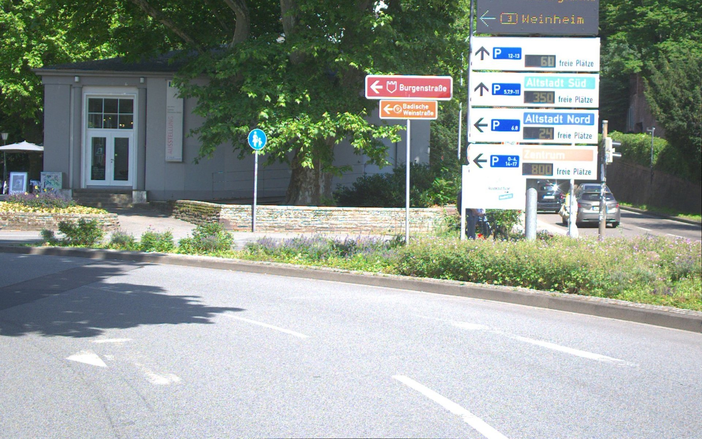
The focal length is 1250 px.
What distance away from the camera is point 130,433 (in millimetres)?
8185

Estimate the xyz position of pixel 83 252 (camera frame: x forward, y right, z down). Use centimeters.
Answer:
(2658, -563, 80)

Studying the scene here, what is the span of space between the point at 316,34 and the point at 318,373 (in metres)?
32.6

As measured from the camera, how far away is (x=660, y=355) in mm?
12063

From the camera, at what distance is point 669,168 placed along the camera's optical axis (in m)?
66.8

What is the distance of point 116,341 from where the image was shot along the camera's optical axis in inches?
508

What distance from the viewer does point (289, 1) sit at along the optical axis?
43.0m

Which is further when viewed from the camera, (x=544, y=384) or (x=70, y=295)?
(x=70, y=295)

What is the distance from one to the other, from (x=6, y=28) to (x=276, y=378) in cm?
6436

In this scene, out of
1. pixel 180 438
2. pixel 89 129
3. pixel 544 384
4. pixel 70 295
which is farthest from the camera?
pixel 89 129

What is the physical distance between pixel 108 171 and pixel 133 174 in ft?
22.4

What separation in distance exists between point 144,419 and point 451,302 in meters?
9.33

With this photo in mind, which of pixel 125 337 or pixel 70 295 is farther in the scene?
pixel 70 295

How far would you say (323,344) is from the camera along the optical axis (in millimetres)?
12774

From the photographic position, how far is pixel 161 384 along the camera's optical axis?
10.0 meters

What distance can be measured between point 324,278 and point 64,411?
1255 cm

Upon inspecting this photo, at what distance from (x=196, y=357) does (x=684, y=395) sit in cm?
455

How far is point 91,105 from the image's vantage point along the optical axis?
48109 mm

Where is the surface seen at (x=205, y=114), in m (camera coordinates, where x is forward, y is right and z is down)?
(48.17, -5.52, -3.84)

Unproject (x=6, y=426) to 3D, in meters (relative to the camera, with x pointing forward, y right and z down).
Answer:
(8.39, -2.29, 1.40)

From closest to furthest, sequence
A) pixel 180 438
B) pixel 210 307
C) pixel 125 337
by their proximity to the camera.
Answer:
pixel 180 438
pixel 125 337
pixel 210 307

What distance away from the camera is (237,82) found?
4724 centimetres

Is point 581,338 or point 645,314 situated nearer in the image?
point 581,338
